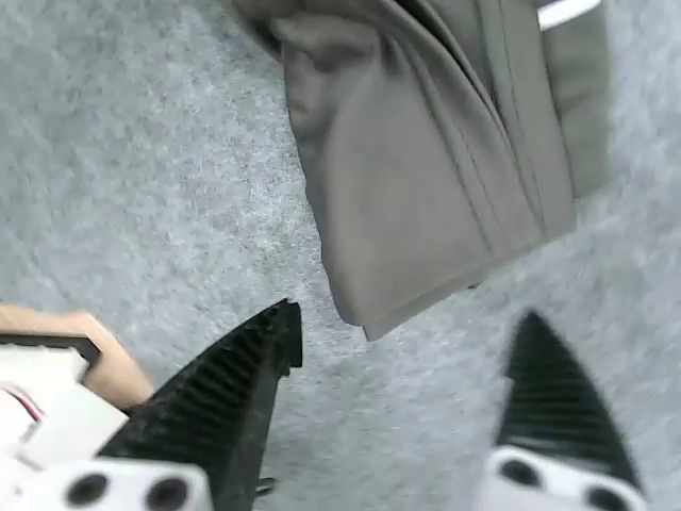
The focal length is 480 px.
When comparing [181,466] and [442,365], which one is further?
[442,365]

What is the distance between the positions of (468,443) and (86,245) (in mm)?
224

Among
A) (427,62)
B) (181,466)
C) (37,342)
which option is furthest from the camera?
(37,342)

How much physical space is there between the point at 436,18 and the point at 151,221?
14.2 centimetres

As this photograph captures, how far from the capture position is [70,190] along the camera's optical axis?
0.206 m

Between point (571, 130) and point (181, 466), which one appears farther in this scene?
point (571, 130)

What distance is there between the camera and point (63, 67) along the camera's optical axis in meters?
0.184

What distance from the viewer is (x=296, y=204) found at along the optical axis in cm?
21.0

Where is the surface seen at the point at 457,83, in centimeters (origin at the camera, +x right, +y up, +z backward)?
(4.5, 6.0, -17.5)

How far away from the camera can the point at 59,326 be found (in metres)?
0.238

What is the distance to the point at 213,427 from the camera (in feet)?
0.289

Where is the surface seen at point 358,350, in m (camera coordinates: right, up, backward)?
(0.012, -0.051, -0.245)

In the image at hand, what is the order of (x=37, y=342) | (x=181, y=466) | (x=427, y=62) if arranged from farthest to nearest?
(x=37, y=342)
(x=427, y=62)
(x=181, y=466)

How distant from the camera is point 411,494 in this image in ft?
0.960

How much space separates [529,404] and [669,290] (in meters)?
0.182

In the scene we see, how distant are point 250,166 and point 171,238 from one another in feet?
0.167

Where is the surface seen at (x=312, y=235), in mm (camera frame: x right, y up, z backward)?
(-10, 6, -217)

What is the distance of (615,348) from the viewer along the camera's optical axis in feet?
0.800

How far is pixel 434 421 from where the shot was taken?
0.265 m

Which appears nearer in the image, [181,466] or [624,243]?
[181,466]

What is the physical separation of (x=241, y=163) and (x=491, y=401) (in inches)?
7.04

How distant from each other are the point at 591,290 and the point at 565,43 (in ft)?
0.370

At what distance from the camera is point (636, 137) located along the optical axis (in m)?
0.197
